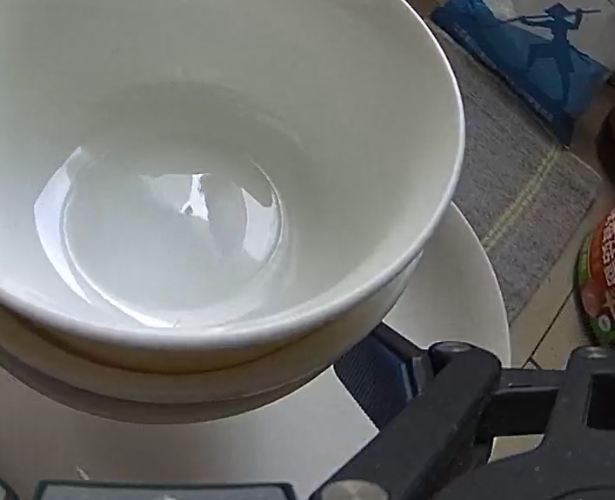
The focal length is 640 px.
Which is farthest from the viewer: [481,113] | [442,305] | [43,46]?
[481,113]

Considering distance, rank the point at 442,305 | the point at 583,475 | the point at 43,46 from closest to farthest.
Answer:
the point at 583,475 < the point at 43,46 < the point at 442,305

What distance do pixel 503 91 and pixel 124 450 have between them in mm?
279

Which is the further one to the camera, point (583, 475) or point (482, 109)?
point (482, 109)

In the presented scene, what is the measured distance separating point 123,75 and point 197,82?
0.059 ft

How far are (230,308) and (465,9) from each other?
288mm

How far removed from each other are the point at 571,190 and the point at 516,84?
67 mm

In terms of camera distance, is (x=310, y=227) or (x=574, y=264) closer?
(x=310, y=227)

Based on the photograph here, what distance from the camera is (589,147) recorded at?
35.9cm

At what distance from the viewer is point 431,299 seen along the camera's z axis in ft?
0.894

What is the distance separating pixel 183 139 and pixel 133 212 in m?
0.023

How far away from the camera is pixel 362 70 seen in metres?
0.135

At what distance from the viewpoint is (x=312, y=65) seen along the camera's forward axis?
0.470ft

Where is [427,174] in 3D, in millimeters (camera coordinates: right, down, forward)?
(22, -13, 115)

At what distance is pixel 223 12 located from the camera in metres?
0.144

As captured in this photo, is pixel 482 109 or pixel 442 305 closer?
pixel 442 305

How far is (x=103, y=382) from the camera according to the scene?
0.302 ft

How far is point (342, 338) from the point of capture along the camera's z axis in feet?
0.329

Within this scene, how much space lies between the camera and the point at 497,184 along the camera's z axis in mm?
322

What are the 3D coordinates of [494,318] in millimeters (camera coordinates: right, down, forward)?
(81, 31, 270)

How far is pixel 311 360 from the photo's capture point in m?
0.098

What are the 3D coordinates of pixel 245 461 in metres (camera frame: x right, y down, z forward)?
(-0.019, 0.075, 0.220)

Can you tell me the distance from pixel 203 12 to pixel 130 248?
0.190 ft
